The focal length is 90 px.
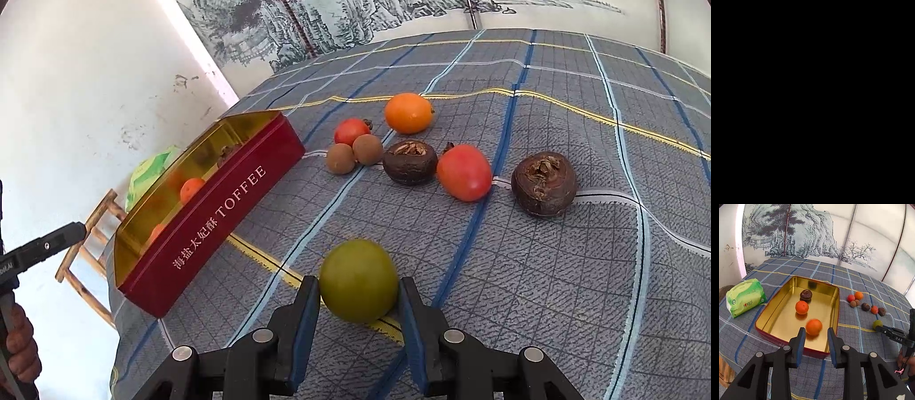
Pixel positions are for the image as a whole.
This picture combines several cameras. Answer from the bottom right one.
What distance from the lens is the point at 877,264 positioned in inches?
27.21

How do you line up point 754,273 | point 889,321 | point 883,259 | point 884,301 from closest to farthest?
point 889,321
point 754,273
point 884,301
point 883,259

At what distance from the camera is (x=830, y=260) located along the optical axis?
2.497ft

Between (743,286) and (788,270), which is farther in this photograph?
(788,270)

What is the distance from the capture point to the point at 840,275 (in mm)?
532

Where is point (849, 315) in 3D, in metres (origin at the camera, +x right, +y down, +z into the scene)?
(0.110, 0.047, 0.301)

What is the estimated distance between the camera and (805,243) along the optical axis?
66.0cm

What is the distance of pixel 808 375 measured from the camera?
15.0 cm

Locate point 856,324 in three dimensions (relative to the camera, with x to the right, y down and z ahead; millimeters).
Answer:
(130, 73, 277)

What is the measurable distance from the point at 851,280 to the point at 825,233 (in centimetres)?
45.5

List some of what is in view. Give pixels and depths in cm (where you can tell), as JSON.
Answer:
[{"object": "gold-lined red tin", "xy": [833, 312]}, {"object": "blurred orange", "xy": [814, 326], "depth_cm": 20.9}, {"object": "dark brown fruit", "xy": [806, 295], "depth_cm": 30.4}, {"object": "green tissue pack", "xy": [745, 297], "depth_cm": 21.2}]

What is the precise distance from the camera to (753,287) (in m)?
0.238

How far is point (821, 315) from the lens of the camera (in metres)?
0.281

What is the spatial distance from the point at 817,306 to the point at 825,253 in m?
0.603

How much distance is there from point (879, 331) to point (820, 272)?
0.421 meters

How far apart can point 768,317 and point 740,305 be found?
10.2 centimetres

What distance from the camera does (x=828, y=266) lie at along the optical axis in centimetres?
61.0

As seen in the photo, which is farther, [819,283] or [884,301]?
[884,301]
